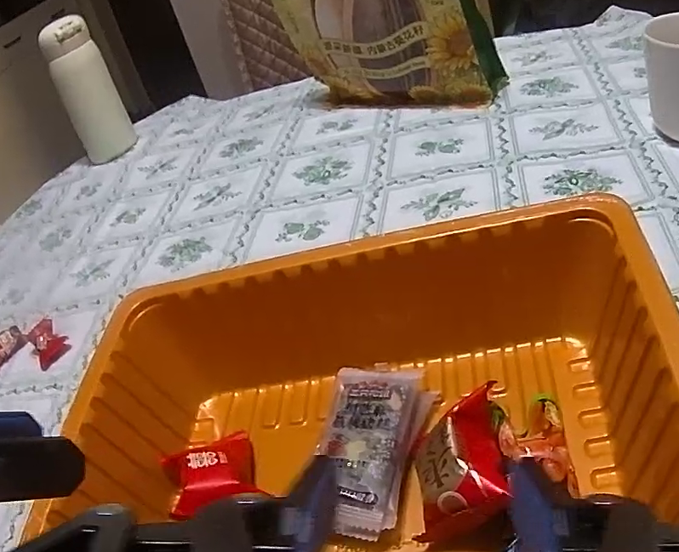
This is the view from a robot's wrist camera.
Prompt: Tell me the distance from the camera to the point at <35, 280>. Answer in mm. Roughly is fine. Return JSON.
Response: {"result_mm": 562}

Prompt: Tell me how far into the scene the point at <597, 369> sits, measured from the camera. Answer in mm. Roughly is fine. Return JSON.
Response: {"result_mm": 276}

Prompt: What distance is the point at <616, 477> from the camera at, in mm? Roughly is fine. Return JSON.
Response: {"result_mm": 235}

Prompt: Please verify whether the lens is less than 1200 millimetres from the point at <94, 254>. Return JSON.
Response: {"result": true}

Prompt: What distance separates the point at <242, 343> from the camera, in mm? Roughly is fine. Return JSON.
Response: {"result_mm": 337}

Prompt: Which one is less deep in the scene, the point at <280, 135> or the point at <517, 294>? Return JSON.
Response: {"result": "point at <517, 294>"}

